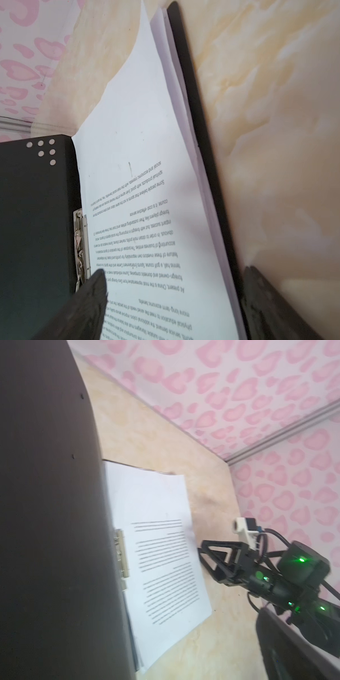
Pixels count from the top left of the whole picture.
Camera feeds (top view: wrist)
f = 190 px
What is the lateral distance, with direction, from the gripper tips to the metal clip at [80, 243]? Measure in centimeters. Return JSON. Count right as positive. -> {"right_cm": -12.1}
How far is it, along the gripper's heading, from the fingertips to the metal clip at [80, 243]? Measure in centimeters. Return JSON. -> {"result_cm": 12.3}
